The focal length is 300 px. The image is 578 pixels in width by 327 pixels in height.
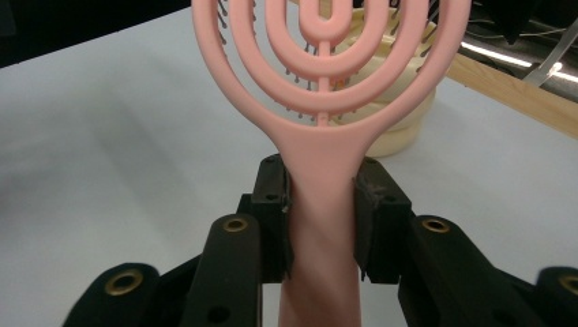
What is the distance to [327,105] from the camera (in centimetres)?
7.0

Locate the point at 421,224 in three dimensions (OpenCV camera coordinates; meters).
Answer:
(0.032, 0.015, 0.071)

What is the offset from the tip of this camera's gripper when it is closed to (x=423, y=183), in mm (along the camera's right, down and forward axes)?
(107, 11, 142)

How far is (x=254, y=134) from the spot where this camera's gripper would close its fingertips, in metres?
0.188

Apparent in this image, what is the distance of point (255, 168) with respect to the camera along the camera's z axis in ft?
0.871

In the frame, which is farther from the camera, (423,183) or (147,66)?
(147,66)

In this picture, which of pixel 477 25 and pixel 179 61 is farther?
pixel 477 25

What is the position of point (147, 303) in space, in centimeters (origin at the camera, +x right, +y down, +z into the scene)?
(-2.5, 2.5, 5.3)

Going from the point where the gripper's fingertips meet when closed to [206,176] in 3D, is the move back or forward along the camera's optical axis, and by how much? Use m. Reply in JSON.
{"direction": "forward", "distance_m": 0.148}

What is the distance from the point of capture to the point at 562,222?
22.9 cm

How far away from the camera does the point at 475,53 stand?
1479mm

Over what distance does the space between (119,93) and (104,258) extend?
0.199 metres

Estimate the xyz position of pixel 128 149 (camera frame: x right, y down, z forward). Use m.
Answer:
(-0.152, -0.013, 0.281)

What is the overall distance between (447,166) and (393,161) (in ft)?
0.158

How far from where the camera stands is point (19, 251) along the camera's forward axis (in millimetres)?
218

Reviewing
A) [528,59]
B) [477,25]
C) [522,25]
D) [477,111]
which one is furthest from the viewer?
[477,25]

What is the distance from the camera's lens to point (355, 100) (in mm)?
70

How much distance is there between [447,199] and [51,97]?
0.420 meters

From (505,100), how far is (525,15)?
1.326 meters

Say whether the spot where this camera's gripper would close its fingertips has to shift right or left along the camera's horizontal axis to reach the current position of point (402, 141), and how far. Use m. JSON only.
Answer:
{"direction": "right", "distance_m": 0.090}

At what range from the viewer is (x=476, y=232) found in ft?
0.737

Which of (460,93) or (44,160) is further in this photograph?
(460,93)

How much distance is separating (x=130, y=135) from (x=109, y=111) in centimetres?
5.0

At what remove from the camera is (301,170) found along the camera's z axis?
0.241 feet

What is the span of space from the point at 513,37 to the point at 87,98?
1.679m

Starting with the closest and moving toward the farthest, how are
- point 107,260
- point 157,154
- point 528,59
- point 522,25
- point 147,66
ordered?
point 107,260 → point 157,154 → point 147,66 → point 522,25 → point 528,59

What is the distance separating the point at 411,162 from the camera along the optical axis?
0.268 m
